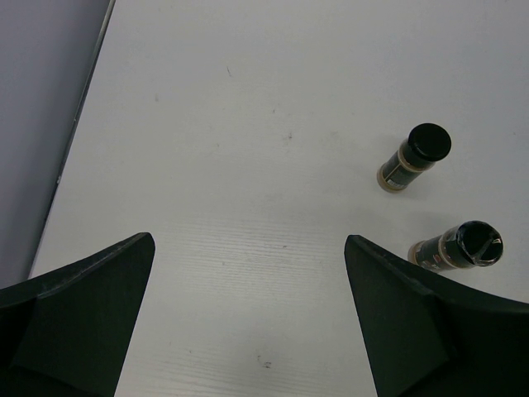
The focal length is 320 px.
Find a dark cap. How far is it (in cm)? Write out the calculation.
Position in the image: (428, 140)
Endpoints: (415, 127), (444, 156)
Size in the image = sqrt((444 - 415)**2 + (156 - 127)**2) = 41 px
Physical size ~ 3.9 cm
Depth = focal length * physical size / size in the image = 320 * 3.9 / 41 = 30.4 cm
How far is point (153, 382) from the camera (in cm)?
34.2
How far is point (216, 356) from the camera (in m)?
0.350
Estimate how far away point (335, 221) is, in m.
0.391
